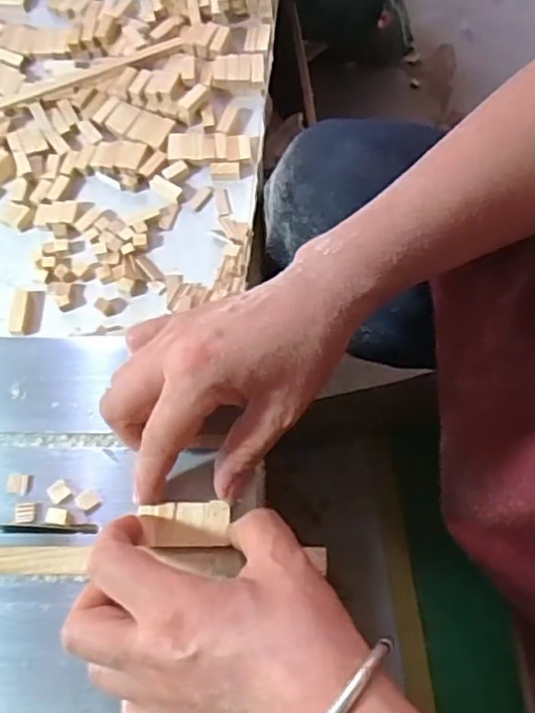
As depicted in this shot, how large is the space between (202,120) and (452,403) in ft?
1.081

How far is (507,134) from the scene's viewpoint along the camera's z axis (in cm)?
32.9

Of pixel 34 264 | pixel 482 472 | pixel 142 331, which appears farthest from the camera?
pixel 34 264

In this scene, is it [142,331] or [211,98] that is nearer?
[142,331]

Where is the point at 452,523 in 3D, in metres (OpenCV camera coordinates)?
(0.131, 0.119, 0.445)

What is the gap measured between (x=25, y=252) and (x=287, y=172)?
0.224m

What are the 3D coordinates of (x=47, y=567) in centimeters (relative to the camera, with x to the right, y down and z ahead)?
(-11.8, 11.5, 34.4)

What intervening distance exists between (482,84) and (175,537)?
1.482 m

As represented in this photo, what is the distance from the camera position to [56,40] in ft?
1.906

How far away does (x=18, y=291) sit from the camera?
1.647ft

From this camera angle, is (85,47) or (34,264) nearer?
(34,264)

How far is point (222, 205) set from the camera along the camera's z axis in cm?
53.1

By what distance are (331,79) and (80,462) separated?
51.61 inches

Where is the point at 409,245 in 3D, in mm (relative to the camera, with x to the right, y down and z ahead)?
(72, -55, 324)

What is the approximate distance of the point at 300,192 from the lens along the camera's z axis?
43.5cm

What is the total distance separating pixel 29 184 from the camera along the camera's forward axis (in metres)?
0.532

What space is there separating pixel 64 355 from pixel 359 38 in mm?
1253

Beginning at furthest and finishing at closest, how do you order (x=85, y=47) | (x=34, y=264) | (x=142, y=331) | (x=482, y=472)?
(x=85, y=47) > (x=34, y=264) > (x=482, y=472) > (x=142, y=331)

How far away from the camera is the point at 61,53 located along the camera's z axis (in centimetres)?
57.8

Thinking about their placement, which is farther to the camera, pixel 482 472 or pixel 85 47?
pixel 85 47

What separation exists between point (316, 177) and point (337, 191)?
0.018m

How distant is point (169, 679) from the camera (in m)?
0.272

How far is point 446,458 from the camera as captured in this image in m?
0.440
